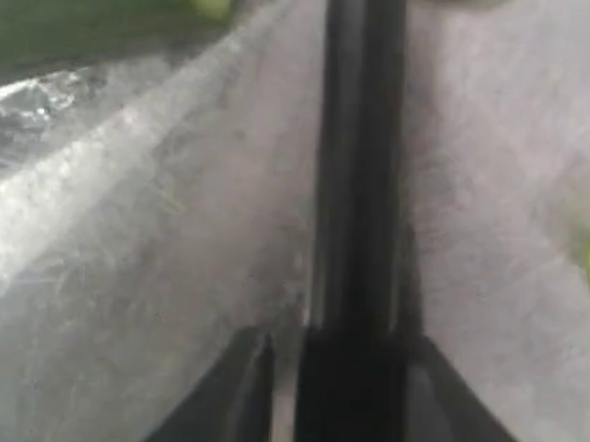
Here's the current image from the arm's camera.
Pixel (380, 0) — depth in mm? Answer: 109 mm.
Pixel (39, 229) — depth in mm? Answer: 132 mm.
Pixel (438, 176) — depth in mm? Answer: 119 mm.
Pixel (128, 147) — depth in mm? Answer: 127 mm.
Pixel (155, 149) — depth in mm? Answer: 126 mm.
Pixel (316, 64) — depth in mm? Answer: 119 mm.
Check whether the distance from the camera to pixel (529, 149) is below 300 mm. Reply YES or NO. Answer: YES.
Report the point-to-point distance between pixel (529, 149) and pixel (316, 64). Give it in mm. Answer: 39 mm.
